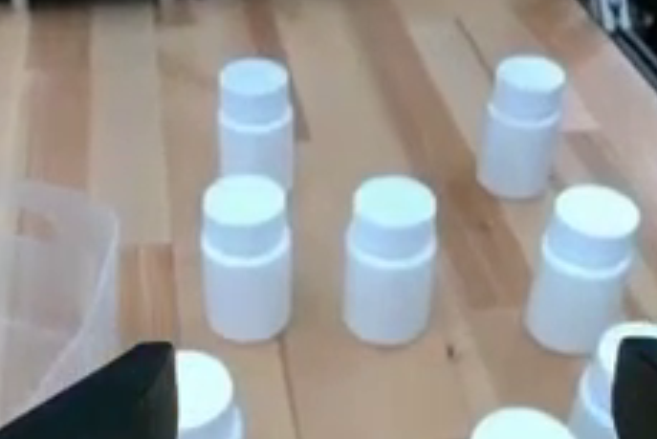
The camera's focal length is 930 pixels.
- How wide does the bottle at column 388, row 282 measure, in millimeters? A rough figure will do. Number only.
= 37
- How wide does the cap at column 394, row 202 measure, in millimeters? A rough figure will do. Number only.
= 34
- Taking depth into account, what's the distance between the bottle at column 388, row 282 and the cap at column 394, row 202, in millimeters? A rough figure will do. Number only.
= 36
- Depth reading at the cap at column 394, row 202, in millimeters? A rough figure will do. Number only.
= 397
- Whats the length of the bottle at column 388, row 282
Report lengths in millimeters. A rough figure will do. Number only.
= 78
